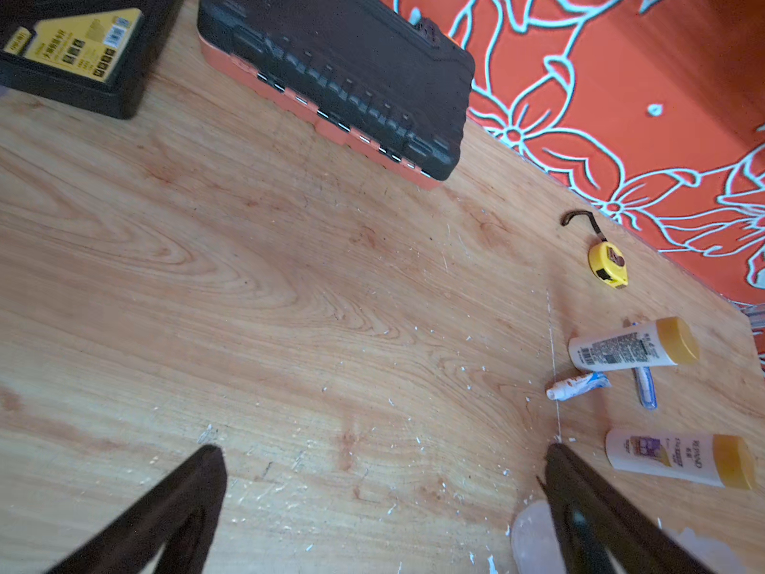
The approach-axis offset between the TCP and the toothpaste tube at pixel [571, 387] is 0.207 metres.
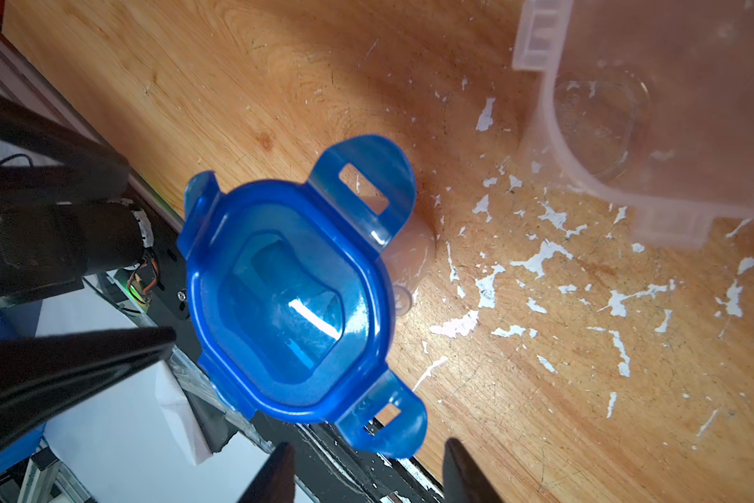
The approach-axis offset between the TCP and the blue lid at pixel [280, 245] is 0.038 metres.
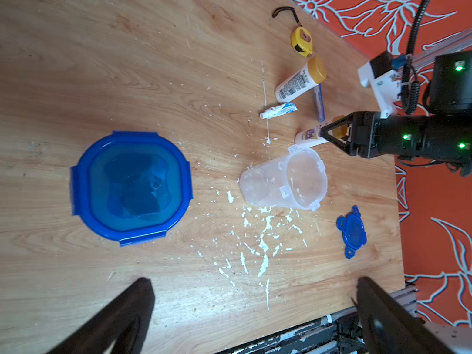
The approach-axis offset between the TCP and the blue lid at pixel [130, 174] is 0.085 metres.
